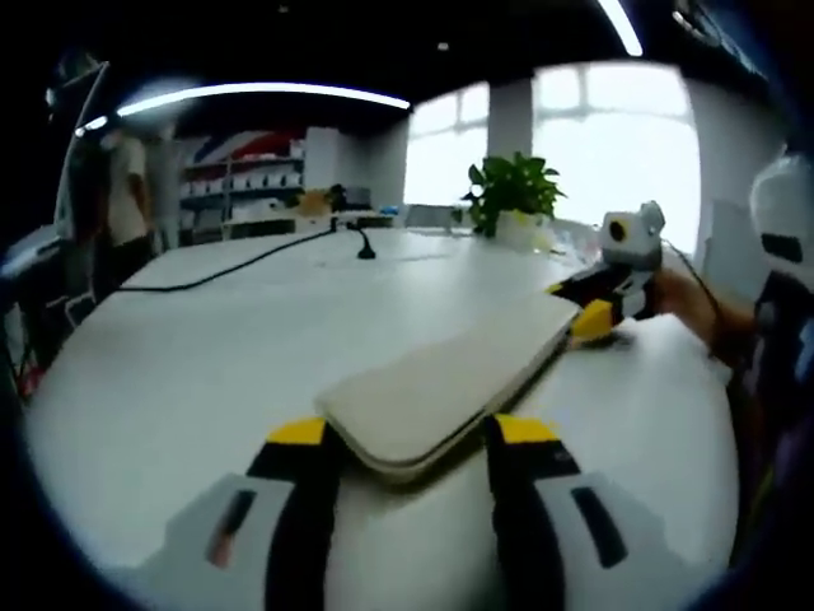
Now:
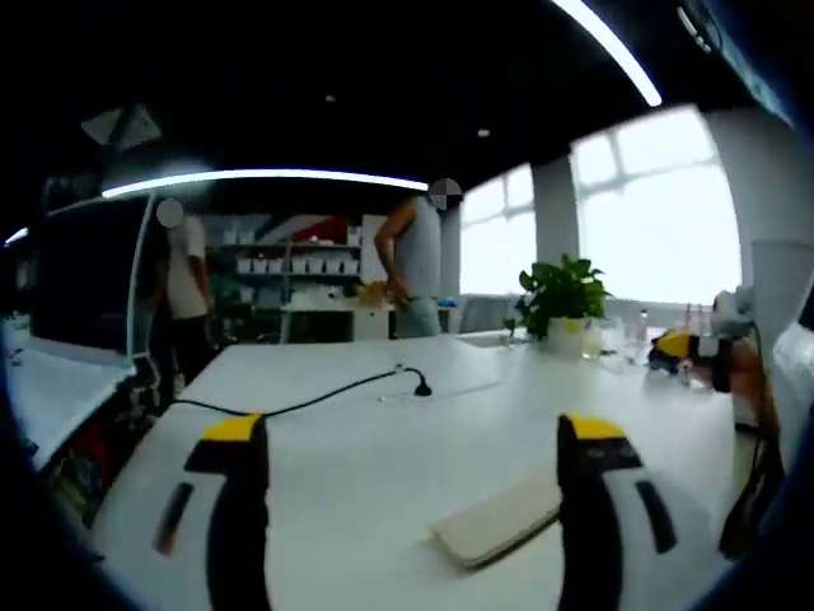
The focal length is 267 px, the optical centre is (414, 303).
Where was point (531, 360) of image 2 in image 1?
[478, 246]
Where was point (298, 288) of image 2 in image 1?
[239, 204]
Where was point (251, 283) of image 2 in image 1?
[191, 207]
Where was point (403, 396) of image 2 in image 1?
[343, 260]
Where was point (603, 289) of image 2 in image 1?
[556, 189]
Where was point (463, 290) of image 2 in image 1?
[407, 200]
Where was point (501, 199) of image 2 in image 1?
[454, 113]
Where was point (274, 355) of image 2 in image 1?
[211, 249]
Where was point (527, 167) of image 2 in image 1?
[484, 85]
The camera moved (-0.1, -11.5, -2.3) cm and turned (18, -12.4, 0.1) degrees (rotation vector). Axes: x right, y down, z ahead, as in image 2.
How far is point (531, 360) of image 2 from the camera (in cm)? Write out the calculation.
Same point in image 1: (478, 246)
Lens distortion: too large to triangulate
Depth ≈ 79.2 cm
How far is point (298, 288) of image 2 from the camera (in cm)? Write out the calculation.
Same point in image 1: (239, 204)
Lens distortion: too large to triangulate
Depth ≈ 452.7 cm
